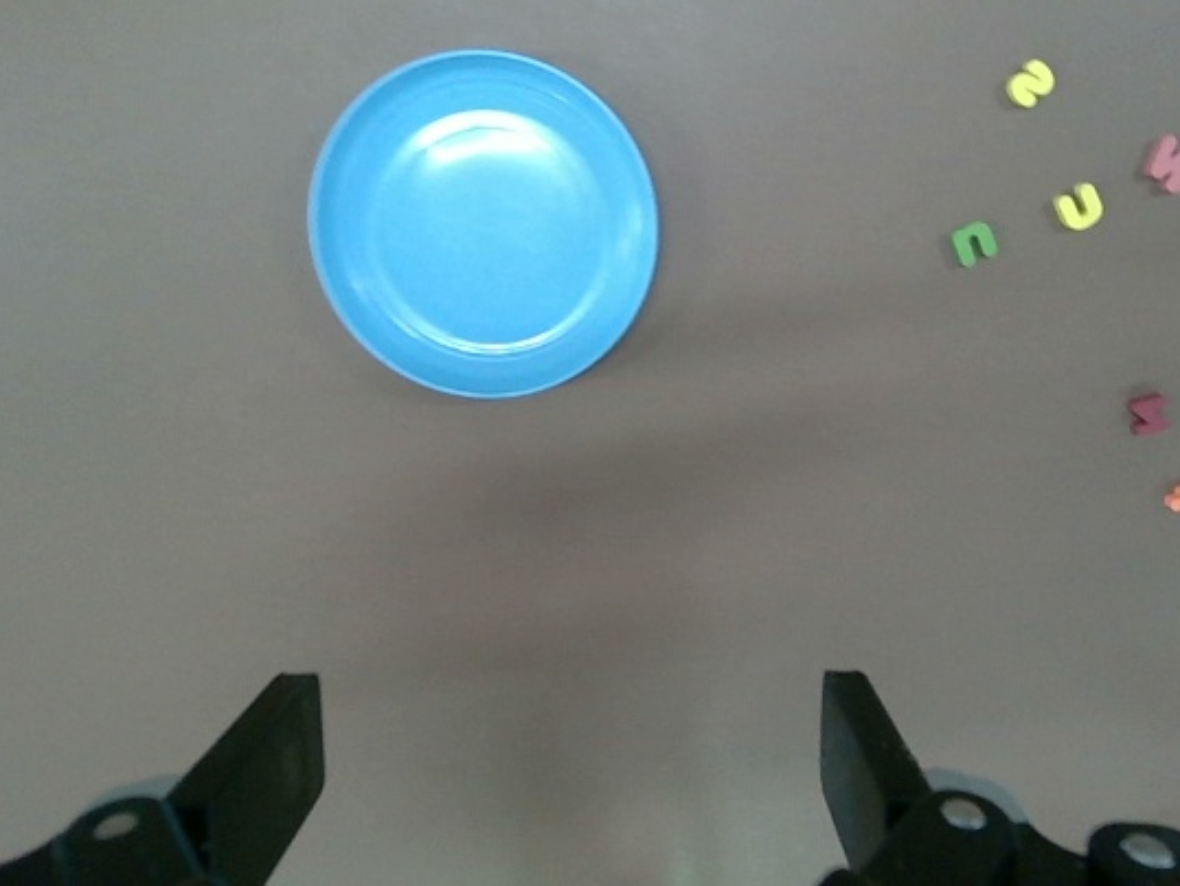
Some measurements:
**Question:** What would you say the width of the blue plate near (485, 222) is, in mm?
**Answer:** approx. 197 millimetres

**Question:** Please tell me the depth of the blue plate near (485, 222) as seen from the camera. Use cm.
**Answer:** approx. 50.0 centimetres

